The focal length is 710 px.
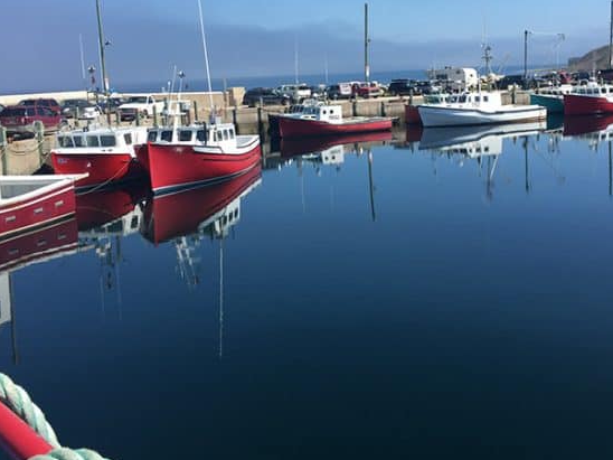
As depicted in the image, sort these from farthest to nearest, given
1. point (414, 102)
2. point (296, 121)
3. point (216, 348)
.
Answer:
point (414, 102), point (296, 121), point (216, 348)

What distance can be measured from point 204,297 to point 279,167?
22.8 metres

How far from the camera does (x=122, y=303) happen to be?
1592cm

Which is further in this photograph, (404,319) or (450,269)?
(450,269)

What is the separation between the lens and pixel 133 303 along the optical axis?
15.9 meters

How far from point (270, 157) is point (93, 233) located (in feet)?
66.8

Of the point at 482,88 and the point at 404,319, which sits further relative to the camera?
the point at 482,88

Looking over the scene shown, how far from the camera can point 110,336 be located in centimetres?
1382

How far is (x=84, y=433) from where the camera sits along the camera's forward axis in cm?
975

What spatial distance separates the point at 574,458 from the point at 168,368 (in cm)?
654

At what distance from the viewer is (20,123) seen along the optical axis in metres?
39.1

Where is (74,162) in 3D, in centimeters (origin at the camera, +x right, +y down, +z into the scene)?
(-932, -270, 2885)

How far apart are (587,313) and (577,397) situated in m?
3.68

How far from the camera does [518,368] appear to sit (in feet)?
36.3

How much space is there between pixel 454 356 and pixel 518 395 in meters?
1.63

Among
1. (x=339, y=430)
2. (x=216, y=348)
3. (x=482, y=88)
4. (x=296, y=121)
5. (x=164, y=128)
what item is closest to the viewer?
(x=339, y=430)

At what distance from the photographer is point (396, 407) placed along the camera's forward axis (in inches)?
393

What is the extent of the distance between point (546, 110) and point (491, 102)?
849cm

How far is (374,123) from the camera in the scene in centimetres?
5192

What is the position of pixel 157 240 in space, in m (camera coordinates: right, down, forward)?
(-4.64, 0.31, 22.25)

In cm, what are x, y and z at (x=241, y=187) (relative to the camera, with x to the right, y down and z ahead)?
(-289, -189, 3147)

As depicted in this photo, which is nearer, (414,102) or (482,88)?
(414,102)

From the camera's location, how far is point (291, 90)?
228ft
